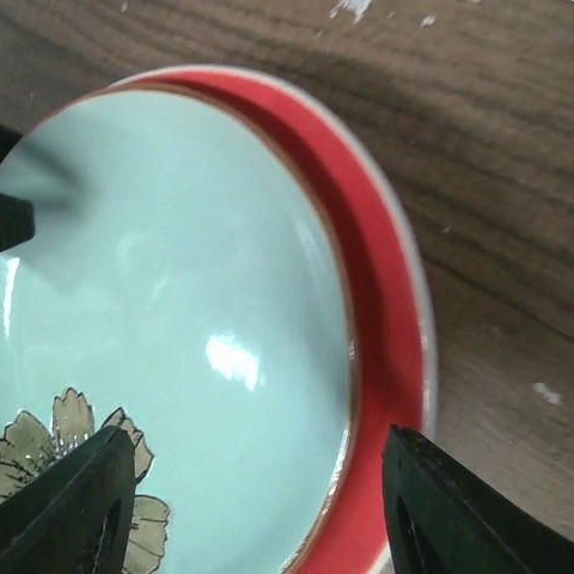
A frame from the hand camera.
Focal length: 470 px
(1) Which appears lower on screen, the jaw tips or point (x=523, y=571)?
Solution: Point (x=523, y=571) is lower in the picture.
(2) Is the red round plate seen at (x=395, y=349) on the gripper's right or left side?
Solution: Right.
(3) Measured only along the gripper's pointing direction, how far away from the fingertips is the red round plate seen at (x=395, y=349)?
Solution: About 3.9 centimeters along the axis.
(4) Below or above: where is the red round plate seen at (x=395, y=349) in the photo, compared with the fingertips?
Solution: In the photo, the red round plate seen at (x=395, y=349) is above the fingertips.
